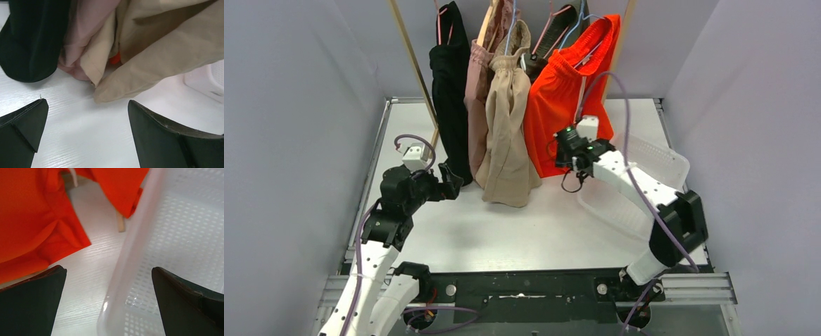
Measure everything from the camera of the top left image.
how much distance between gripper fingers and the beige hems at pixel (165, 55)
A: 2.2 in
B: 4.3 in
B: 4.3 in
